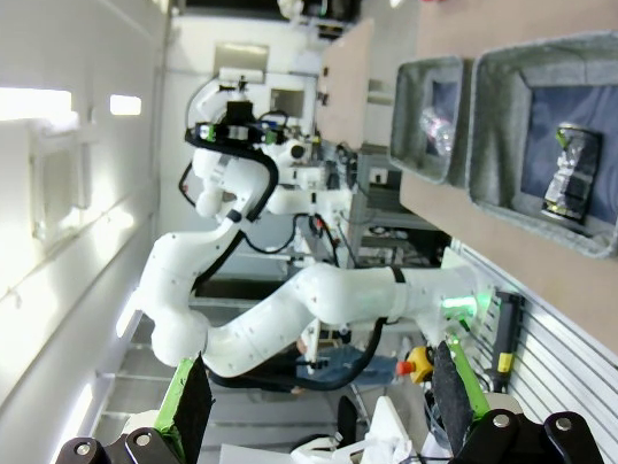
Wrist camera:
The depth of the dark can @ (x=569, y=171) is 0.407 metres.
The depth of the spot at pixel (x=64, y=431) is 2.480 metres.
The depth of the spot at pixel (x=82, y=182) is 3.030 metres.
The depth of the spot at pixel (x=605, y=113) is 0.388 metres.
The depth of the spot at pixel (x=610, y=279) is 0.385 metres.
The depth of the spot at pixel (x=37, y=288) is 2.303 metres.
